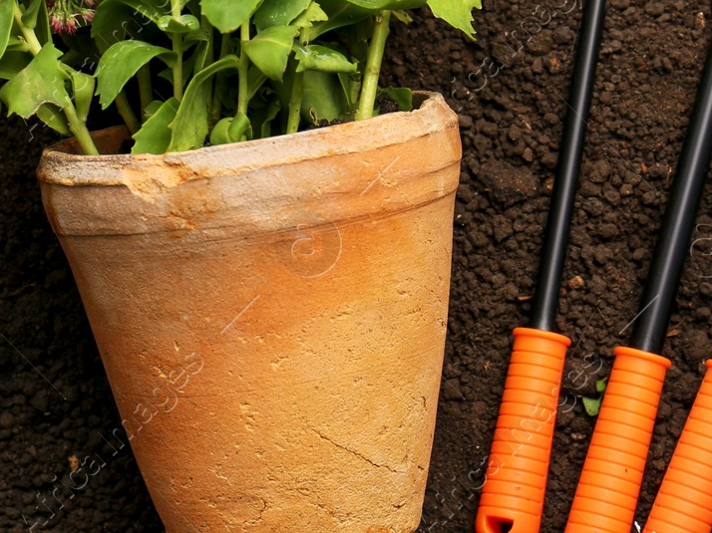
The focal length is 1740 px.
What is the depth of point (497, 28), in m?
0.612
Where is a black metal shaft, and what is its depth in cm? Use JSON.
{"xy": [699, 135], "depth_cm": 58.7}
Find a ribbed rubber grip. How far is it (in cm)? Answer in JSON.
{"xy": [523, 445], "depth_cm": 56.7}
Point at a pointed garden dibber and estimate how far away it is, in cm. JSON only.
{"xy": [538, 340], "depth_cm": 57.6}
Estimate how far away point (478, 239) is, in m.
0.604
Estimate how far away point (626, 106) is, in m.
0.607
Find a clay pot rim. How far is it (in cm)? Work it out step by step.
Position in the image: (251, 151)
Opposite edges: (37, 174), (456, 120)
Size in the image = √((456 − 37)² + (174 − 120)²) = 422 px
True size ≈ 12.3 cm
Distance from the camera = focal length × true size / size in the image = 1740 × 12.3 / 422 = 50.7 cm
